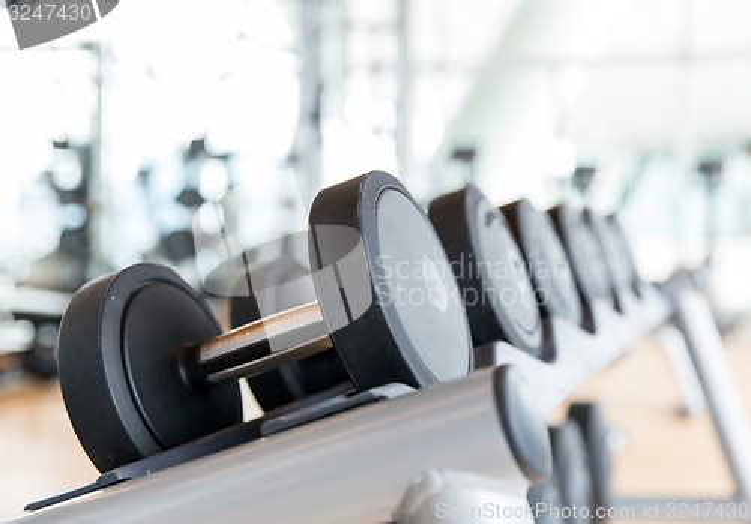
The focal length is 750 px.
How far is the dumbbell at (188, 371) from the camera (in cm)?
59.9
